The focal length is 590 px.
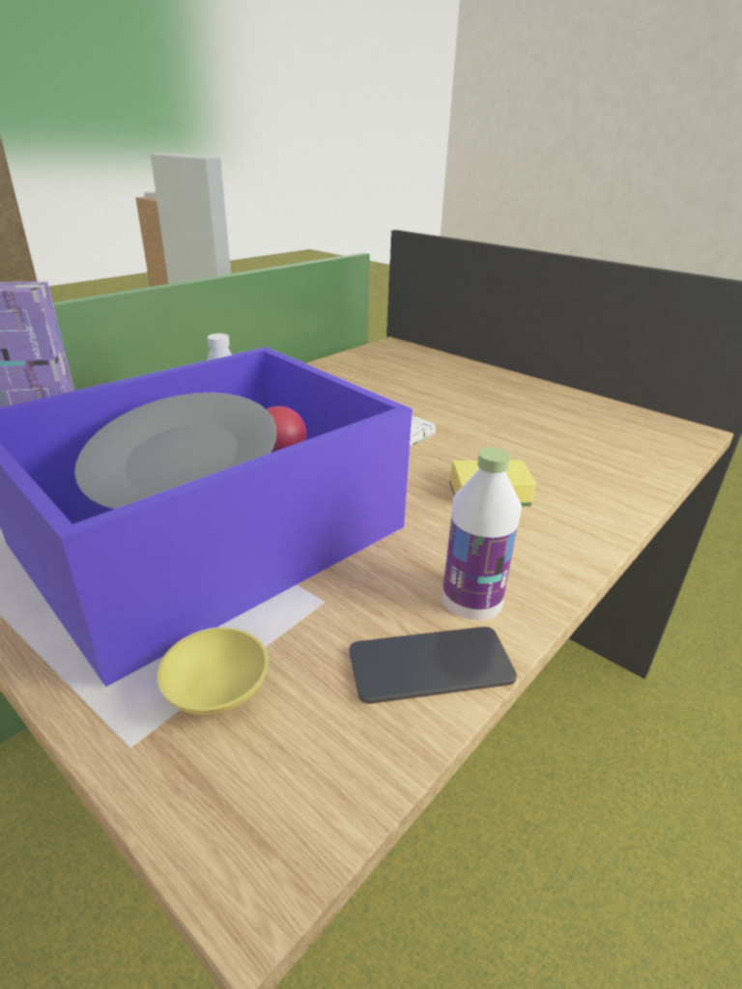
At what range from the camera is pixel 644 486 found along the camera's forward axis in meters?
0.903

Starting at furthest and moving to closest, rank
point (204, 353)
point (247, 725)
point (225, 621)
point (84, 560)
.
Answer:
point (204, 353) > point (225, 621) > point (247, 725) > point (84, 560)

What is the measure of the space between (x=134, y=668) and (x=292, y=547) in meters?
0.196

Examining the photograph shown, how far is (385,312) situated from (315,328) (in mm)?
2932

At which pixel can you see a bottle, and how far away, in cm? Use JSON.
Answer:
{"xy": [481, 539], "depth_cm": 58.7}

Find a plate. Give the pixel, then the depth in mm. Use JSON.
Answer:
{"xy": [172, 445], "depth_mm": 696}

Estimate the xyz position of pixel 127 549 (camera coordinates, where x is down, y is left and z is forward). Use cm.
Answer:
(4.7, 20.9, 50.6)

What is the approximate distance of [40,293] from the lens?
708mm

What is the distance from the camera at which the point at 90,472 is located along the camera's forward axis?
2.125ft

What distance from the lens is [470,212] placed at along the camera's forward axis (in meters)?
5.044

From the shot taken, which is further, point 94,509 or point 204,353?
point 204,353

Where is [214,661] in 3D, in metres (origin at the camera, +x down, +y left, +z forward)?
(0.162, 0.152, 0.575)

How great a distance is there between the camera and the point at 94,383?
1.083 metres

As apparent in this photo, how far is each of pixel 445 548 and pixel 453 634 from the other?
16.1 cm

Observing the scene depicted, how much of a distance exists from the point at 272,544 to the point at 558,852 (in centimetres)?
85.2

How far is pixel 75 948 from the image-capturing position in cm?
91.4

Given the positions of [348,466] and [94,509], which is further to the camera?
[94,509]

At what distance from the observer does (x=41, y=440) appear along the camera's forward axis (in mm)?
700

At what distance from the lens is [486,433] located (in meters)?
1.049
